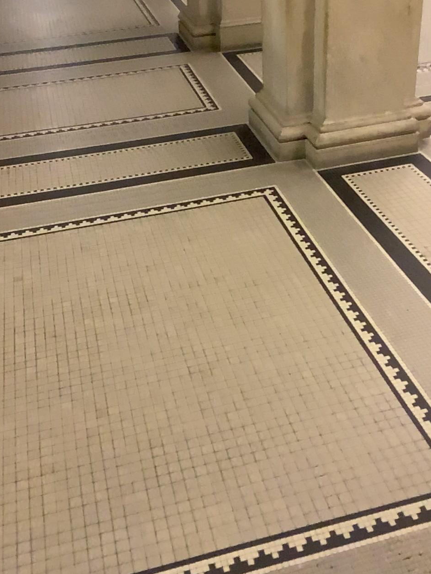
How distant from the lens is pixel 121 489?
8.61 ft

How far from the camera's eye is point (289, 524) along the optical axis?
246cm

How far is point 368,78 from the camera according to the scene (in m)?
4.42

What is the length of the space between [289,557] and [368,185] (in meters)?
2.61

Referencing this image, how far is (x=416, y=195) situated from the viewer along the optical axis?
4240 millimetres

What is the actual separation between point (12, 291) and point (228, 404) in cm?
139

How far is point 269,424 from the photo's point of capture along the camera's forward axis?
2.83 m

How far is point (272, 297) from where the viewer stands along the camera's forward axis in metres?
3.51

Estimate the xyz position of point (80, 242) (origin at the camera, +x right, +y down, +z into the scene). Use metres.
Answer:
(-0.75, -0.25, 4.06)

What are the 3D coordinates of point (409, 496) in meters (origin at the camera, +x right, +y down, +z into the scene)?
(0.66, 0.71, 2.51)

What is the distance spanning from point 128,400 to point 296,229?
1.51m

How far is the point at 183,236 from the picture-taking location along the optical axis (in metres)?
4.04

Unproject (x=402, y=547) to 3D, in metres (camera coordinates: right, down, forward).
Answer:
(0.59, 0.82, 2.35)

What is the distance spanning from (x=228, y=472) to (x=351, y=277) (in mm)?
1333

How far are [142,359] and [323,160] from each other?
6.83 feet

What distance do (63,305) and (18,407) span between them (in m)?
0.70

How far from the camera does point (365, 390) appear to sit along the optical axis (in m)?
2.94

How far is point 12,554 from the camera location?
2.43 m
